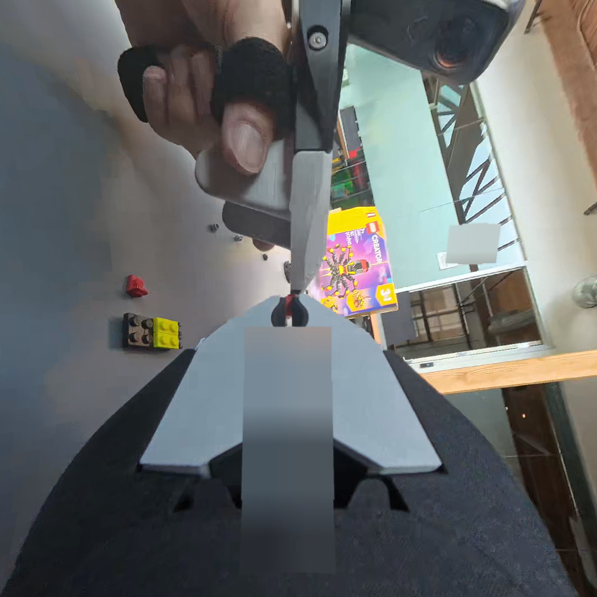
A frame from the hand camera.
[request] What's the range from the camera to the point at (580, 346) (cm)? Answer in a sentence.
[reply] The point at (580, 346) has a depth from the camera of 329.2 centimeters.
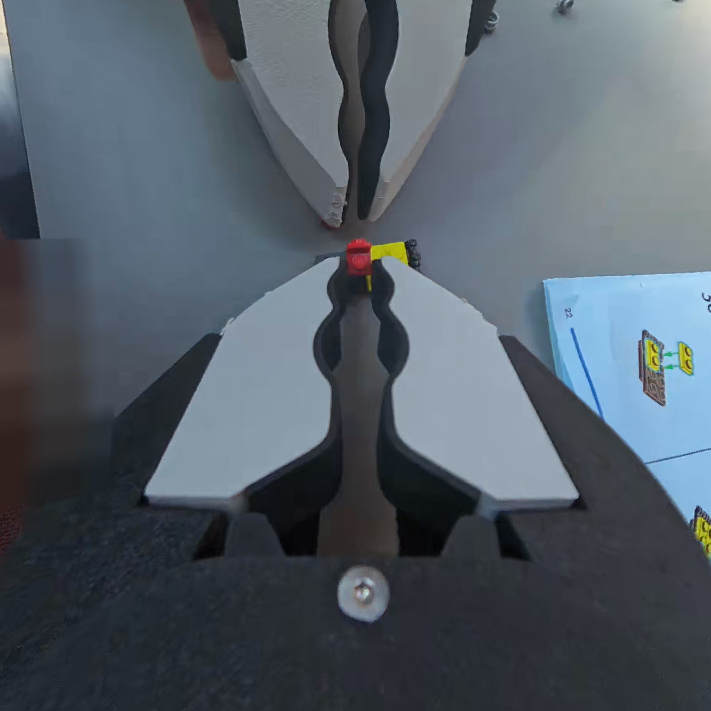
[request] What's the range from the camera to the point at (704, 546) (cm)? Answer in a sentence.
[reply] The point at (704, 546) has a depth from the camera of 16.3 centimeters.
